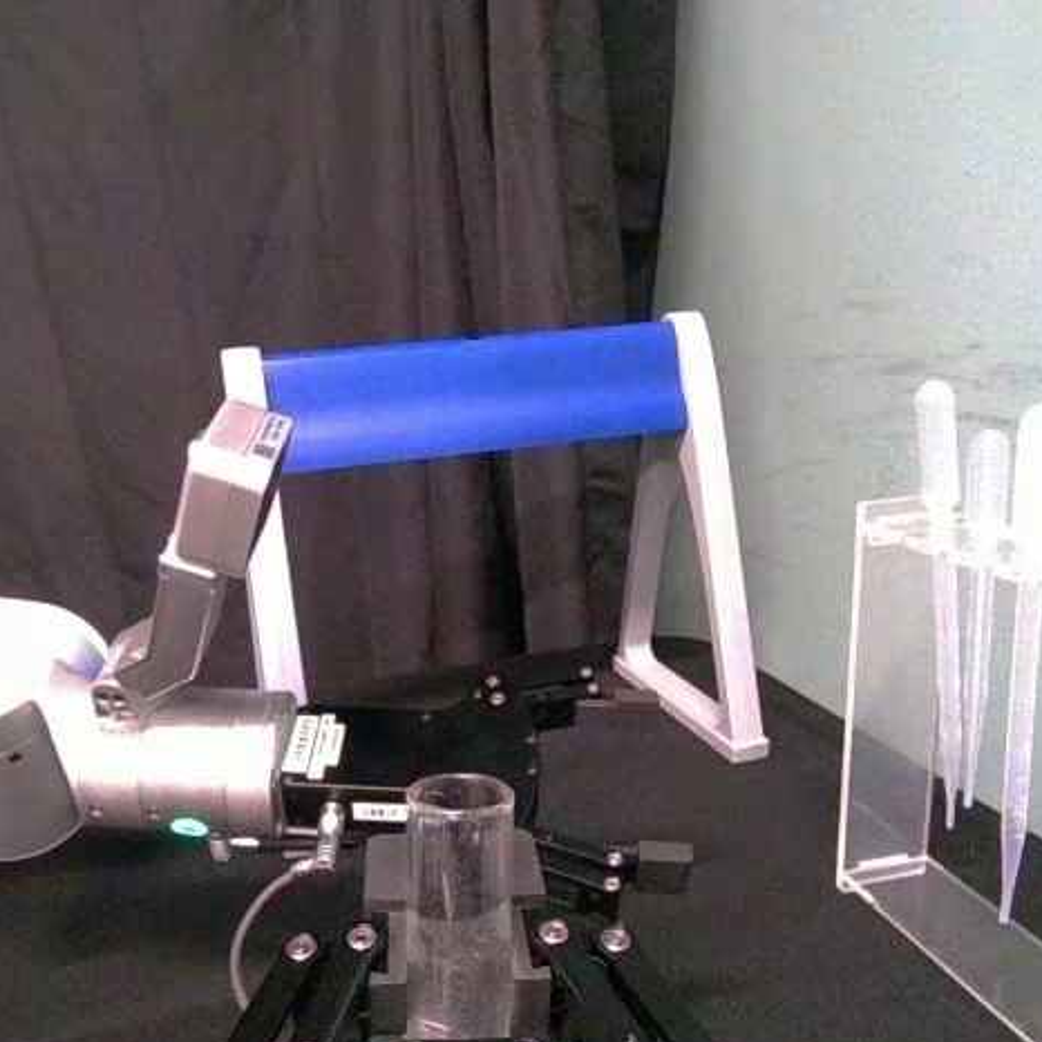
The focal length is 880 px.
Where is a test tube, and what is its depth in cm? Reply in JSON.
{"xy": [475, 826], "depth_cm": 14.3}
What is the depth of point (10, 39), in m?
1.075
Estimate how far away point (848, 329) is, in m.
0.927
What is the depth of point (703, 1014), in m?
0.354
